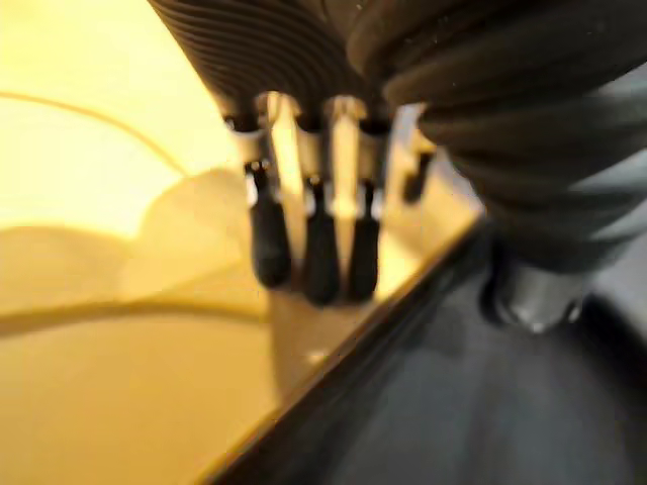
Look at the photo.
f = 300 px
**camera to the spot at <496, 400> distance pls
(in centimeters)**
8.2 cm

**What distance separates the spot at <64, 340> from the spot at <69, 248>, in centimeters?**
3.2 cm

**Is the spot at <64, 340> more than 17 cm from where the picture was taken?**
No

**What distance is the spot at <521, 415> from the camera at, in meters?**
0.082 m

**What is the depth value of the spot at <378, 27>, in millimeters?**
60 mm

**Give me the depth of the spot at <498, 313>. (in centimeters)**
10.7 cm

